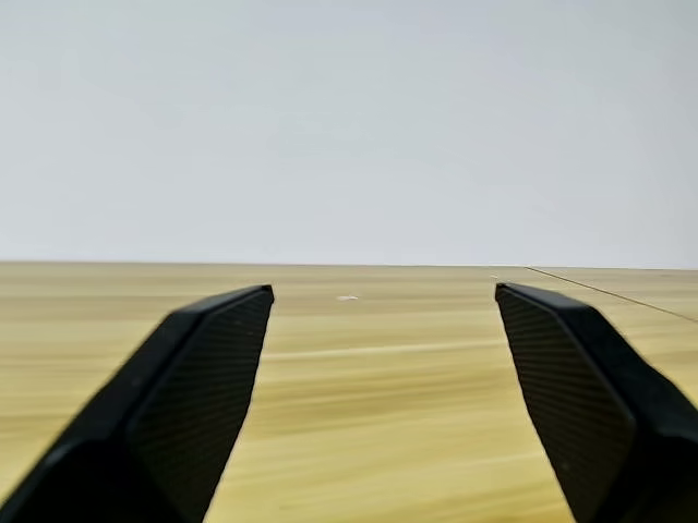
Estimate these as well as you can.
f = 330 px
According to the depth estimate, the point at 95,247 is 60.6 centimeters from the camera.
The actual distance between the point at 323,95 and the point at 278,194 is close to 19.3 centimeters.
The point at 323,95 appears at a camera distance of 59.2 centimeters.
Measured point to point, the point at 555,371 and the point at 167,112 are 68.4 centimeters apart.
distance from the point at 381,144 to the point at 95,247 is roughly 56.4 centimeters
